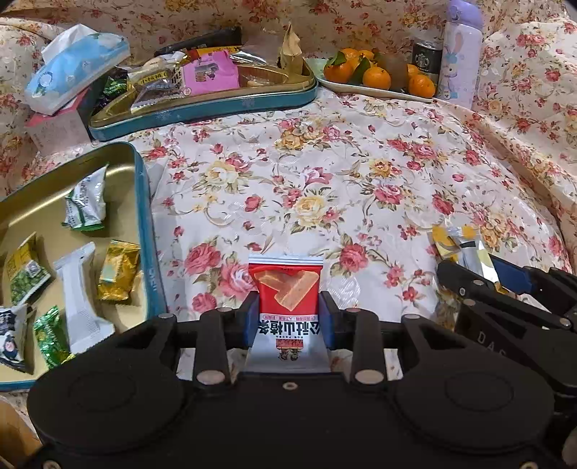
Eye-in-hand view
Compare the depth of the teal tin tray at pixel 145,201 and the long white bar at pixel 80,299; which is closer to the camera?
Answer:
long white bar
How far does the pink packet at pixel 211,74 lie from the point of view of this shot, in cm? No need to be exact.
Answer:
27
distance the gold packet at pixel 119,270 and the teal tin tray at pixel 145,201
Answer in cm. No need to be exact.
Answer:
6
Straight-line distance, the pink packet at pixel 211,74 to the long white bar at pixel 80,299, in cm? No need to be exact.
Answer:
28
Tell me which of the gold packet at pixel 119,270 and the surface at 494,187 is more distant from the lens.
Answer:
surface at 494,187
